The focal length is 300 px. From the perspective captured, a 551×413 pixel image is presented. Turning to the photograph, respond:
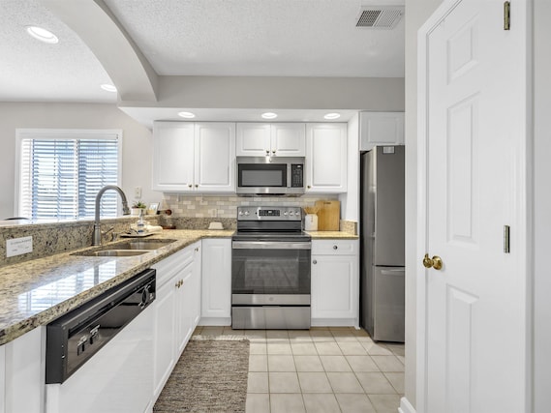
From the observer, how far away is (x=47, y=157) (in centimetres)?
377

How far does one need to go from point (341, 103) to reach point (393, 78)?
0.57 metres

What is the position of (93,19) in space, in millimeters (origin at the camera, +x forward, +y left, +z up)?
(1975, 1224, 1255)

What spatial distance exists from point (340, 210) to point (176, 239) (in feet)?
6.39

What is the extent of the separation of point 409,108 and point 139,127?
3.29 m

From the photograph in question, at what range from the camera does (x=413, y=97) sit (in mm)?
1620

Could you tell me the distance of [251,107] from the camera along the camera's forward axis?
9.56 ft

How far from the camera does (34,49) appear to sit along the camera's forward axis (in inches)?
99.5

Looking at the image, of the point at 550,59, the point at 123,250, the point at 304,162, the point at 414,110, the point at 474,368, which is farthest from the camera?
the point at 304,162

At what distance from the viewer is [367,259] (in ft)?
9.41

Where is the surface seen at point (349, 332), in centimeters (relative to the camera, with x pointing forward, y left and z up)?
(290, -69, -120)

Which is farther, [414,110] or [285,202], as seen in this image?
[285,202]

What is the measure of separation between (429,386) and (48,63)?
384cm

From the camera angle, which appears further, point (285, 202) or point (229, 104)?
point (285, 202)

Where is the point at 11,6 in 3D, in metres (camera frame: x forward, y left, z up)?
(2.00, 1.82, 1.38)

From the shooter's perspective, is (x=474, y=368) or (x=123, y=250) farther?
(x=123, y=250)

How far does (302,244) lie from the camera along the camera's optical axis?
2925 mm

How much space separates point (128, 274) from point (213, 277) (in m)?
1.78

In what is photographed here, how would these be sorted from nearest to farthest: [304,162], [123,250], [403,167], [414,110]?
[414,110]
[123,250]
[403,167]
[304,162]

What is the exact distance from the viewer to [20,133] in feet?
12.1

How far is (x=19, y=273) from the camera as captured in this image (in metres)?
1.12

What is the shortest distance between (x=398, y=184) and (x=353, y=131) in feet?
2.62

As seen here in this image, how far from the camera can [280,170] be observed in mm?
3253
